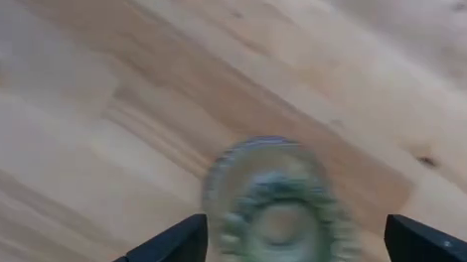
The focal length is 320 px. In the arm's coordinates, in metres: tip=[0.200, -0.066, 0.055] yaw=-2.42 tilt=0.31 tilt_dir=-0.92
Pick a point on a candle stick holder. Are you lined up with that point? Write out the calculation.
Candle stick holder: at (281, 222)
Going straight down, the gripper lands at: (287, 198)
Offset right in the image: about -0.003 m
Offset up in the image: about -0.014 m
Image right, in the arm's axes = (cos(yaw), sin(yaw)) = (cos(-2.42), sin(-2.42)) = (-0.751, -0.661)
Image up, in the arm's axes = (-sin(yaw), cos(yaw)) = (0.661, -0.751)
Move = offset right * image right + offset up * image up = -0.003 * (-0.751, -0.661) + (-0.014) * (0.661, -0.751) = (-0.007, 0.012) m
Target = tip + move = (0.200, -0.066) + (-0.007, 0.012) = (0.193, -0.054) m
Distance to move = sqrt((-0.007)^2 + 0.012^2) = 0.014 m
Lined up (within 0.02 m)? 0.014 < 0.02, so yes
